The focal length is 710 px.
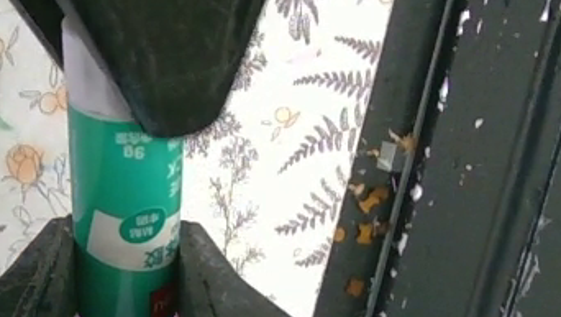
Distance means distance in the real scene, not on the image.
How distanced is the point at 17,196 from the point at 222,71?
26.0 cm

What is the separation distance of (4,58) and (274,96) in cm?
13.0

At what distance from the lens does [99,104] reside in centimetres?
10.4

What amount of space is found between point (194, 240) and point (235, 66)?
0.040 m

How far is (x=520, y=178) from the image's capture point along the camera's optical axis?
14.46 inches

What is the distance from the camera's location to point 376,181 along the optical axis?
36.4 cm

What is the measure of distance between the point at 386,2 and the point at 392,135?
6.5 cm

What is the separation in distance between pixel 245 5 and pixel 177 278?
5.6 cm

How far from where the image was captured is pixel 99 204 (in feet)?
0.373

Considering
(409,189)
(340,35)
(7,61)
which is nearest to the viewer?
(7,61)

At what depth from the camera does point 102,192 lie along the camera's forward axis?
112 millimetres

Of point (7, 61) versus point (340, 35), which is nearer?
point (7, 61)

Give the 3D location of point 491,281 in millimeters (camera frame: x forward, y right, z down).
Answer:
(373, 100, 60)

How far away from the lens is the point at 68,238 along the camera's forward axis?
0.403 ft

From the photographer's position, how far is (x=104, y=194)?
0.368 feet

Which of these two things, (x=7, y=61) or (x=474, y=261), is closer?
(x=7, y=61)

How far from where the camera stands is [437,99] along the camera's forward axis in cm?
35.5

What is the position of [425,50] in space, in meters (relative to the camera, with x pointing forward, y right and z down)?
(0.357, 0.067, -0.052)

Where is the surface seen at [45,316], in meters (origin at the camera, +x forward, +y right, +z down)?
(0.089, -0.031, 0.021)

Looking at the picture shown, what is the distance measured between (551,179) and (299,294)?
0.132 meters

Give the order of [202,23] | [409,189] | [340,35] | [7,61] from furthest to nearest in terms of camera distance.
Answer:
1. [409,189]
2. [340,35]
3. [7,61]
4. [202,23]

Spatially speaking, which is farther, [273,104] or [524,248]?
[524,248]

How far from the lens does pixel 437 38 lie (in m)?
0.355
